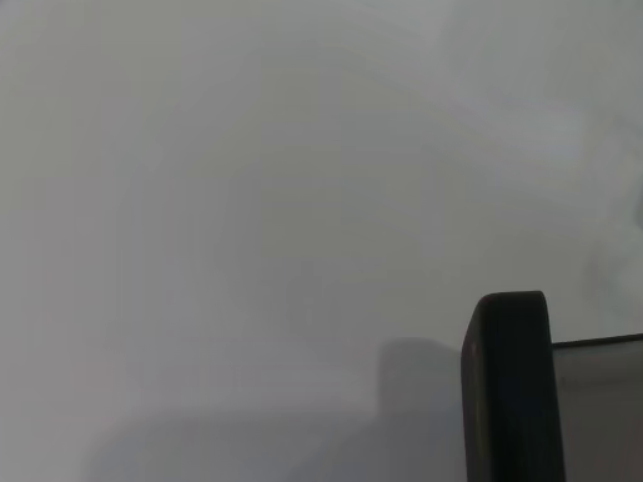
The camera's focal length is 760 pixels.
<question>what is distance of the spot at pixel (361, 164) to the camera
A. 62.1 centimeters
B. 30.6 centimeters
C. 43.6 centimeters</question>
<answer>B</answer>
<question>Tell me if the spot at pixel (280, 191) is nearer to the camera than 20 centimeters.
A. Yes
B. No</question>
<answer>B</answer>
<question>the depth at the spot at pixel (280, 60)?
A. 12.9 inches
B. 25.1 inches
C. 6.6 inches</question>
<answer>A</answer>
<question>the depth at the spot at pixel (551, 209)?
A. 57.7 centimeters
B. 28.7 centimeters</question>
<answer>B</answer>
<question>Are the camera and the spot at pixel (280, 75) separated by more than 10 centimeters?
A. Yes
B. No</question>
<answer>A</answer>
